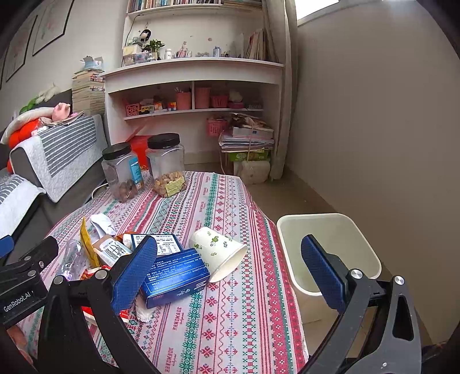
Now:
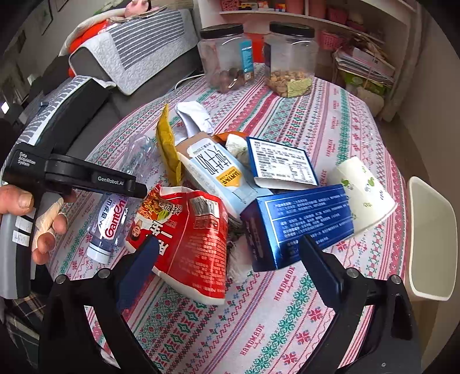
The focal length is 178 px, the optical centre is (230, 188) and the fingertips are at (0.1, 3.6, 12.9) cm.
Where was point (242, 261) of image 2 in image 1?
[141, 306]
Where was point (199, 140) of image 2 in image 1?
[105, 239]
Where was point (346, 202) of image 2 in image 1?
[198, 257]
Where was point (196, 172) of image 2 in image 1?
[106, 259]
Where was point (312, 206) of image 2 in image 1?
[167, 264]
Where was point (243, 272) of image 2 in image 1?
[144, 314]
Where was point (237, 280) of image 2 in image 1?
[143, 320]
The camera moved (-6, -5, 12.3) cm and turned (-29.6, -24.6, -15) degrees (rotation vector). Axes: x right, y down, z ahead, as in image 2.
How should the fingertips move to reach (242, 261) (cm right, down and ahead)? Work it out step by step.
In image 1: (141, 306)
Lens distortion: too large to triangulate
Depth by eye ≈ 15.6 cm
Right of the camera ≈ 1.2 cm
Down from the camera ≈ 6.9 cm
From the fingertips = (right, down, depth) - fingertips = (1.2, 6.9, 15.6) - (0.1, 3.6, 12.9) = (1.1, 3.3, 2.7) cm
Would closing now pinch that exact spot? no
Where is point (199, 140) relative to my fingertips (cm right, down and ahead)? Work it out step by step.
In image 1: (105, 239)
Lens distortion: too large to triangulate
Depth by eye ≈ 20.6 cm
Right of the camera ≈ -3.7 cm
Down from the camera ≈ -5.8 cm
From the fingertips = (right, down, depth) - fingertips = (-3.7, -5.8, 20.6) - (0.1, 3.6, 12.9) = (-3.8, -9.4, 7.7) cm
Would closing now pinch that exact spot? no
